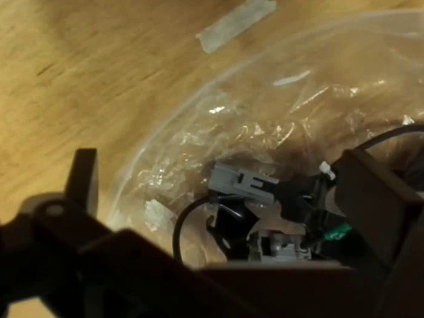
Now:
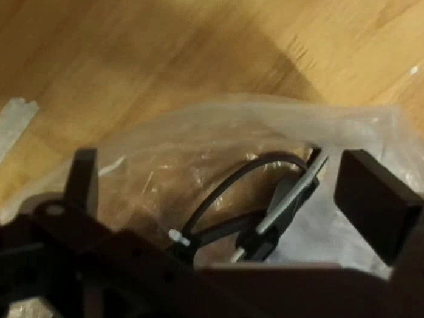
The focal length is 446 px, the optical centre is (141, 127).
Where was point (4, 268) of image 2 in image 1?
on the gripper
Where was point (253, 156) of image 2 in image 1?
[409, 121]
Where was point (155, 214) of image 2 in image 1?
[313, 139]
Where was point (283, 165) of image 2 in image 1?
out of view
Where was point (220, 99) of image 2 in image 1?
[416, 55]
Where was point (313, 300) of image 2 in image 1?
on the gripper
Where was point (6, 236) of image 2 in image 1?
on the gripper
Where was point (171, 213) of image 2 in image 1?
[324, 143]
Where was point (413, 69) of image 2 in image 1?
out of view
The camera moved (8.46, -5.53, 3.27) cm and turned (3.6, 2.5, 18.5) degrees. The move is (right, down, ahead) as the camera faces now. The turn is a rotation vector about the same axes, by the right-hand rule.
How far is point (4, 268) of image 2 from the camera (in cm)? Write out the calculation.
Match in image 1: it moves with the camera, so can't triangulate
Depth ≈ 10.9 cm
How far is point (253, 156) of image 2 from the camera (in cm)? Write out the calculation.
Match in image 1: (409, 121)
Lens distortion: small
Corrected for the turn = (409, 121) rotated by (-3.6, -2.5, -18.5) degrees = (372, 69)
Shift in x = 372 - 253 = 119 px
Pixels from centre = 372 - 141 = 231 px
Depth = (focal length * move right - pixels from centre * move ahead) / shift = (446 * 8.46 - 231 * 3.27) / 119 = (3773.16 - 755.37) / 119 = 3017.79 / 119 = 25.4 cm
